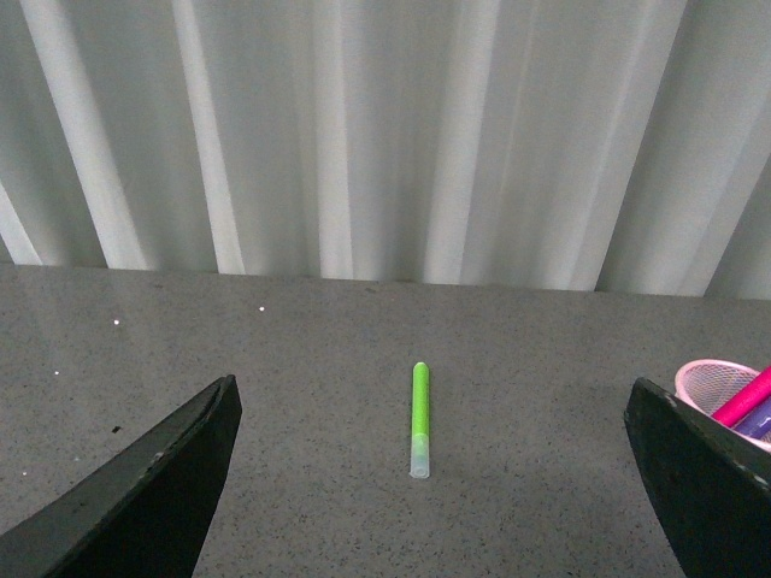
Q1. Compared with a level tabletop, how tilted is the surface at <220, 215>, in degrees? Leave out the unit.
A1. 83

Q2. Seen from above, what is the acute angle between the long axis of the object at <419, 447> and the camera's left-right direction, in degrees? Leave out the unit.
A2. 86

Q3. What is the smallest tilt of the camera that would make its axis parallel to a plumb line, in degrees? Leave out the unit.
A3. 60

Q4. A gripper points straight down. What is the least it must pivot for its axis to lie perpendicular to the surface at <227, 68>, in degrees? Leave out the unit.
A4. 88

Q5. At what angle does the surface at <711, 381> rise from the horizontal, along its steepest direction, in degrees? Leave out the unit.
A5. 69

